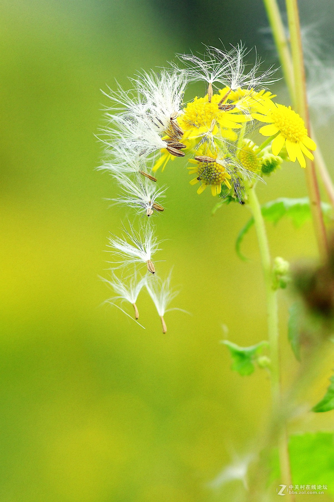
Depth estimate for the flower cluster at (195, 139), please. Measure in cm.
About 14.5 cm
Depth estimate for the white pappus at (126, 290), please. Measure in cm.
About 15.6 cm
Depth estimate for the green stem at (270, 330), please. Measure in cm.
About 15.0 cm
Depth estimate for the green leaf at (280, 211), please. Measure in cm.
About 18.0 cm
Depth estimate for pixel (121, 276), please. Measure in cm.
About 16.3 cm
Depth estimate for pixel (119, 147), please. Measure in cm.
About 15.8 cm
